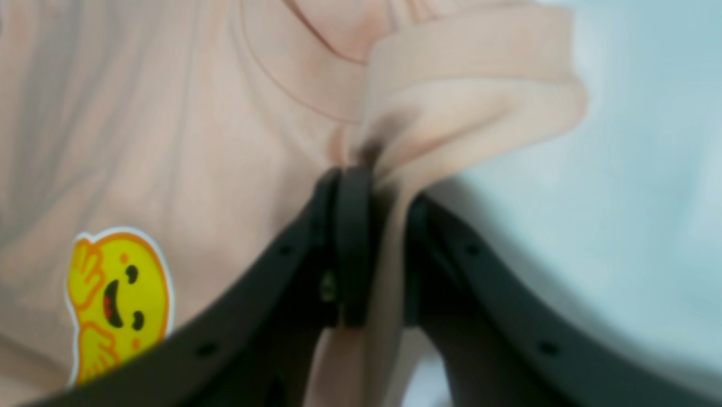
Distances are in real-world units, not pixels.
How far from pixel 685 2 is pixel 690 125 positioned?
0.119ft

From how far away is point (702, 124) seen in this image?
102mm

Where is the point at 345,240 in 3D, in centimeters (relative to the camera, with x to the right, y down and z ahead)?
(-0.4, 0.9, 9.1)

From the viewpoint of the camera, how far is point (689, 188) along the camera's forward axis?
0.10 meters

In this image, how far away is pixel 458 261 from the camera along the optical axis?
77mm

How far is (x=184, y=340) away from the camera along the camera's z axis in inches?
2.41

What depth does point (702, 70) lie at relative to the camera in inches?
4.04

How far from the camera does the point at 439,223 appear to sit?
0.301 feet

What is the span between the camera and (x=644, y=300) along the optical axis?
4.23 inches

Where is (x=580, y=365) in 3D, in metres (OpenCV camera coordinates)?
(0.032, 0.023, 0.052)

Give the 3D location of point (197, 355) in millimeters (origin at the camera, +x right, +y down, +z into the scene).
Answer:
(-25, 23, 58)

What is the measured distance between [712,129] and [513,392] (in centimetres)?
10.1

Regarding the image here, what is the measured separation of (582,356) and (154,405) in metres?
0.06

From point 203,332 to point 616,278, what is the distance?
0.371 ft

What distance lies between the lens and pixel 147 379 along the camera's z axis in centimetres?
5.3

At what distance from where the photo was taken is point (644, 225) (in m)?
0.10

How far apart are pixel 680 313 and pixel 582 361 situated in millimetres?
80

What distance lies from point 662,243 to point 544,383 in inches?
3.33
